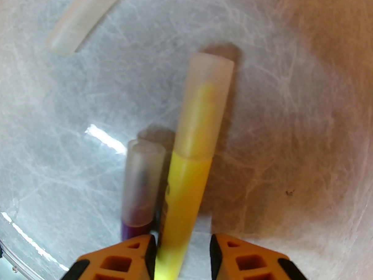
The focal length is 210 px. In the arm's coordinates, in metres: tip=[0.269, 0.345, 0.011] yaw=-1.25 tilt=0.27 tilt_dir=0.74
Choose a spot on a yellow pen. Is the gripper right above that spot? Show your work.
Yellow pen: pixel (185, 205)
Going straight down, the gripper lands at: (183, 237)
Offset right in the image ≈ 0.002 m
Offset up in the image ≈ 0.024 m
Image right, in the arm's axes = (cos(yaw), sin(yaw)) = (cos(-1.25), sin(-1.25)) = (0.315, -0.949)
Image up, in the arm's axes = (-sin(yaw), cos(yaw)) = (0.949, 0.315)
Move = offset right · image right + offset up · image up = 0.002 · (0.315, -0.949) + 0.024 · (0.949, 0.315) = (0.023, 0.006) m
New position = tip + move = (0.269, 0.345) + (0.023, 0.006) = (0.292, 0.351) m
Distance to move = √(0.023² + 0.006²) = 0.024 m
Lined up (within 0.02 m)? 0.024 ≥ 0.02, so no
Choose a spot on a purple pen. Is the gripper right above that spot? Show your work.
Purple pen: pixel (136, 229)
Going straight down, the gripper lands at: (183, 237)
Offset right in the image ≈ -0.022 m
Offset up in the image ≈ 0.004 m
Image right, in the arm's axes = (cos(yaw), sin(yaw)) = (cos(-1.25), sin(-1.25)) = (0.315, -0.949)
Image up, in the arm's axes = (-sin(yaw), cos(yaw)) = (0.949, 0.315)
Move = offset right · image right + offset up · image up = -0.022 · (0.315, -0.949) + 0.004 · (0.949, 0.315) = (-0.003, 0.022) m
New position = tip + move = (0.269, 0.345) + (-0.003, 0.022) = (0.266, 0.367) m
Distance to move = √((-0.003)² + 0.022²) = 0.022 m
Lined up (within 0.02 m)? 0.022 ≥ 0.02, so no
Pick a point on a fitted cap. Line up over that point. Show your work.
Fitted cap: pixel (203, 106)
Going straight down, the gripper lands at: (183, 237)
Offset right in the image ≈ 0.008 m
Offset up in the image ≈ 0.061 m
Image right, in the arm's axes = (cos(yaw), sin(yaw)) = (cos(-1.25), sin(-1.25)) = (0.315, -0.949)
Image up, in the arm's axes = (-sin(yaw), cos(yaw)) = (0.949, 0.315)
Move = offset right · image right + offset up · image up = 0.008 · (0.315, -0.949) + 0.061 · (0.949, 0.315) = (0.060, 0.012) m
New position = tip + move = (0.269, 0.345) + (0.060, 0.012) = (0.329, 0.357) m
Distance to move = √(0.060² + 0.012²) = 0.061 m
Already lined up (within 0.02 m)? 0.061 ≥ 0.02, so no
